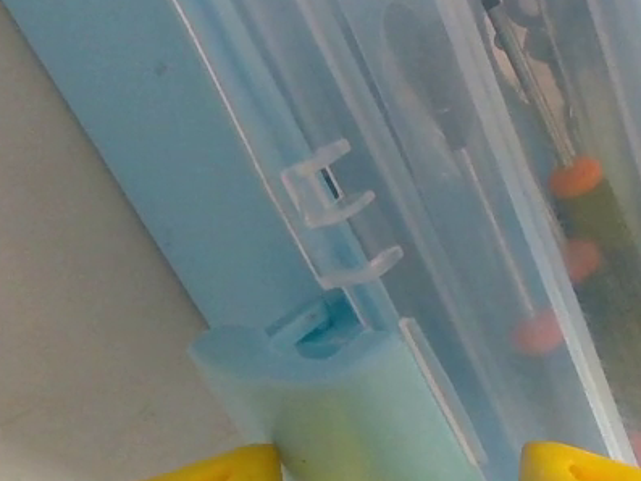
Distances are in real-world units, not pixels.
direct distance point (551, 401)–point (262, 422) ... 0.049 m
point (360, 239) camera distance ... 0.100 m
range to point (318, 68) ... 0.094 m
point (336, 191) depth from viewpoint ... 0.098 m
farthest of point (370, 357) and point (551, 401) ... Point (551, 401)
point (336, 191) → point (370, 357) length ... 0.027 m
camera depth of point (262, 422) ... 0.091 m
